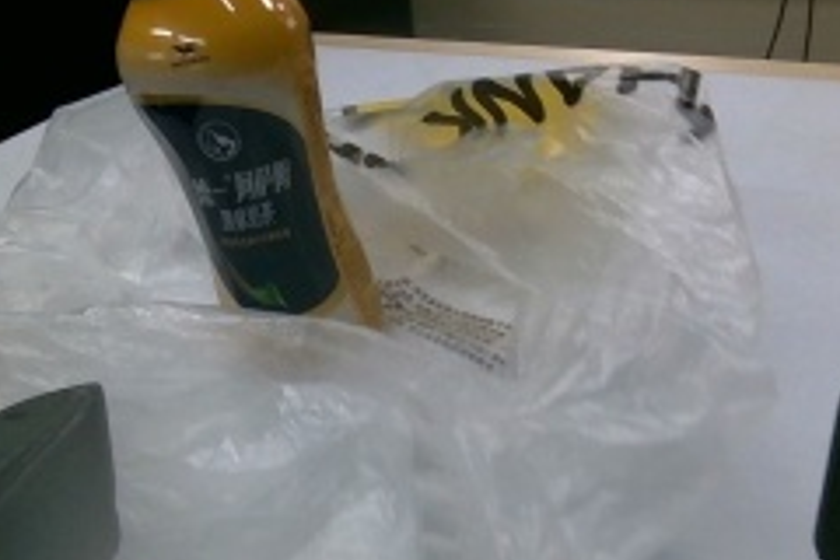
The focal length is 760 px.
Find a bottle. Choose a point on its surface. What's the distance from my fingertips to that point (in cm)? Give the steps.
Where the fingertips would meet: at (454, 407), depth ≈ 11.2 cm
Bottle: at (250, 145), depth ≈ 22.8 cm
Ahead = object depth − fingertip depth = 22.8 − 11.2 = 11.6 cm
Right of the fingertips ≈ -5.2 cm
Down from the fingertips ≈ -7.2 cm
Distance = √(ahead² + right² + down²) = √(11.6² + (-5.2)² + (-7.2)²) = 14.6 cm
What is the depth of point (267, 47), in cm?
21.6
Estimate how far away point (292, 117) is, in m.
0.230
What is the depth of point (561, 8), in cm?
160.8
